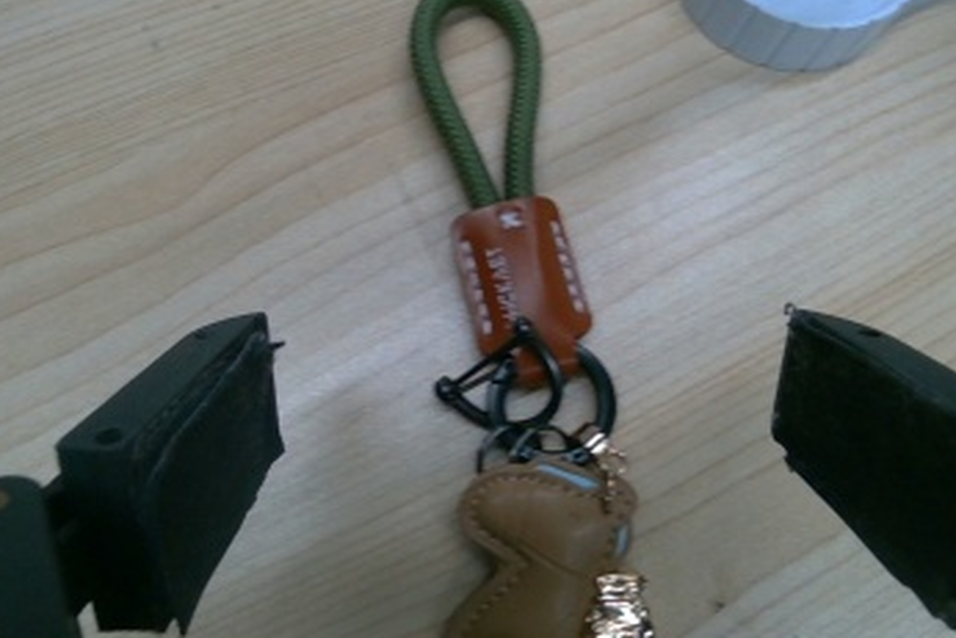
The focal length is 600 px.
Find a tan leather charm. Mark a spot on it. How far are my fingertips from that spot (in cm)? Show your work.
Where the fingertips would meet: pixel (512, 346), depth ≈ 11.4 cm
Tan leather charm: pixel (540, 520), depth ≈ 11.4 cm
Ahead = object depth - fingertip depth = 11.4 - 11.4 = 0.0 cm
Right of the fingertips ≈ 0.5 cm
Down from the fingertips ≈ 3.3 cm
Distance = √(ahead² + right² + down²) = √(0.0² + 0.5² + 3.3²) = 3.3 cm
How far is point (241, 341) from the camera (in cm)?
8.4
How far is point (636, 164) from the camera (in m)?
0.15
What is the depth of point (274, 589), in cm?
12.1
